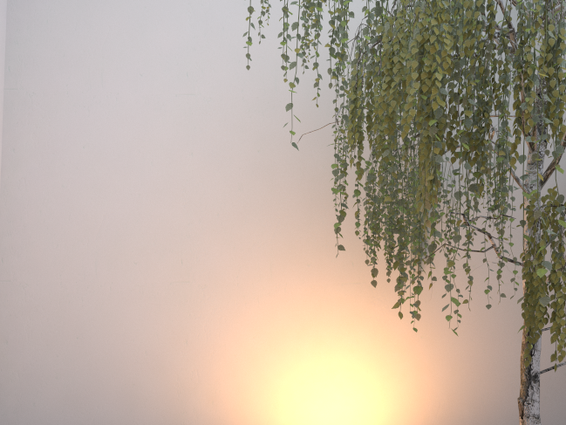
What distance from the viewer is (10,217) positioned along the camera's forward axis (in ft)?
12.2

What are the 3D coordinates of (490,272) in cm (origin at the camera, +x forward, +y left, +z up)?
(342, -99, -28)

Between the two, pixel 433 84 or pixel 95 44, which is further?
pixel 95 44

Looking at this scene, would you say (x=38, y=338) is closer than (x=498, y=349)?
No

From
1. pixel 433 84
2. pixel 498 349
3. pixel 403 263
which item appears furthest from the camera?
pixel 498 349

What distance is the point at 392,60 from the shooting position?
213 cm

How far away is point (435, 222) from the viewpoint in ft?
11.4

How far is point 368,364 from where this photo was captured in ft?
11.3

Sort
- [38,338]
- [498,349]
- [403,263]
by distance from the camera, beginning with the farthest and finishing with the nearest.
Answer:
[38,338], [498,349], [403,263]

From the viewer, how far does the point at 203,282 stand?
3.57 meters

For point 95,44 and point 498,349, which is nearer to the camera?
point 498,349

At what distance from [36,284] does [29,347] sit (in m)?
0.29

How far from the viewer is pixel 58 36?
3796 mm

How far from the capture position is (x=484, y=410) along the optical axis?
334cm

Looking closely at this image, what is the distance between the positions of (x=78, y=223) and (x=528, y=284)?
2231mm

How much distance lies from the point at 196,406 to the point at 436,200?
1.89 m

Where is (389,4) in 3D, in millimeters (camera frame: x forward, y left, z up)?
(3645, -497, 1000)

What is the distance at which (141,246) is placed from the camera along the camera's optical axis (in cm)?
363

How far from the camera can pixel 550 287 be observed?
2.02 meters

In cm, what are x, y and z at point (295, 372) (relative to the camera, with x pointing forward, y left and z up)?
(347, -6, -75)

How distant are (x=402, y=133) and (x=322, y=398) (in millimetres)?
1828

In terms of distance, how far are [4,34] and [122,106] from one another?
0.61 metres

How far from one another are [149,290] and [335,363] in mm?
926
